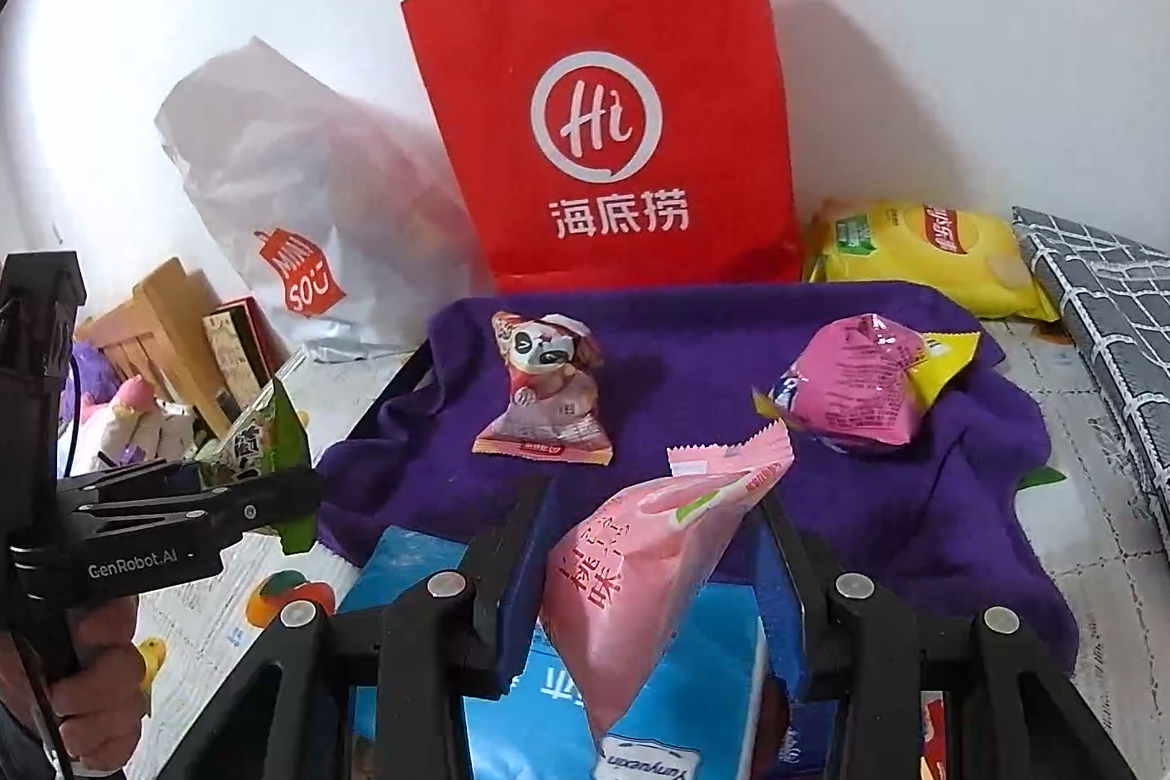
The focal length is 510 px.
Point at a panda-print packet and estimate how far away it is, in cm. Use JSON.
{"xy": [546, 388], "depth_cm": 26.0}
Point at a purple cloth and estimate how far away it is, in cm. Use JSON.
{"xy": [724, 368], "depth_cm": 30.8}
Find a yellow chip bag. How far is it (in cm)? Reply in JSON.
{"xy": [930, 252], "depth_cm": 30.6}
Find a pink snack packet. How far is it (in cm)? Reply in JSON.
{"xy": [649, 582], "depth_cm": 8.3}
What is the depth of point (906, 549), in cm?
17.3
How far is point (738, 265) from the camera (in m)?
0.316
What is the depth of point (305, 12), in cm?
36.0
